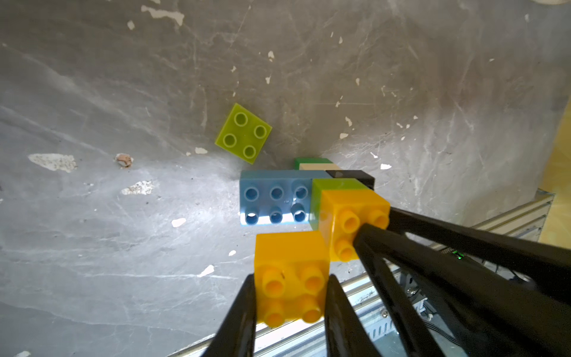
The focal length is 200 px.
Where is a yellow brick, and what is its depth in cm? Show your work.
Position in the image: (292, 255)
Edge pixels: (255, 281), (328, 277)
Size in pixels = √((328 - 255)² + (281 - 277)²) = 73 px
Physical size ≈ 3.1 cm
Distance = focal length × physical size / size in pixels = 200 × 3.1 / 73 = 8.5 cm
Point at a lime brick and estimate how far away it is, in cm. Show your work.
Position in the image: (244, 131)
Edge pixels: (225, 123), (263, 144)
Size in pixels = √((263 - 225)² + (144 - 123)²) = 43 px
Physical size ≈ 3.1 cm
Distance = focal length × physical size / size in pixels = 200 × 3.1 / 43 = 14.4 cm
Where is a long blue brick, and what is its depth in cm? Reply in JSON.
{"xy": [274, 191], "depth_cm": 13.9}
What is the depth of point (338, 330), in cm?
6.7
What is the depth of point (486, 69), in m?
0.247
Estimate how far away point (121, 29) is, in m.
0.123
